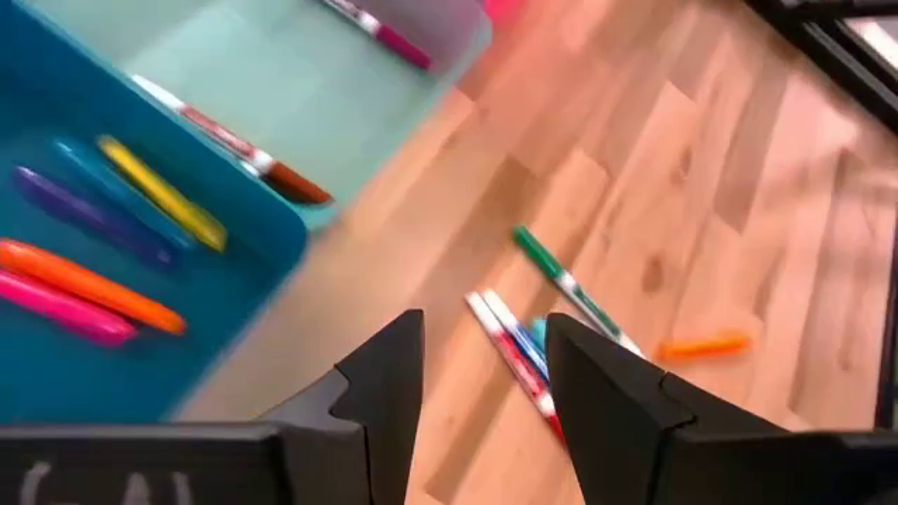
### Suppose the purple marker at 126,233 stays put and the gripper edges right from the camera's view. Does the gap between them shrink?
no

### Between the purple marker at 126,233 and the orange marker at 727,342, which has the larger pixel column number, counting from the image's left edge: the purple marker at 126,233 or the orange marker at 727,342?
the orange marker

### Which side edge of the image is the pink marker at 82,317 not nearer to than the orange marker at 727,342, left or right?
right

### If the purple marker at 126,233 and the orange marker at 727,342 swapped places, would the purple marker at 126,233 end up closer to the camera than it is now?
no

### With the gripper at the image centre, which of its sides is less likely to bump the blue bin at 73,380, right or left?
right

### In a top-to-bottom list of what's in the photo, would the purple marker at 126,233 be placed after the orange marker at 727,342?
no

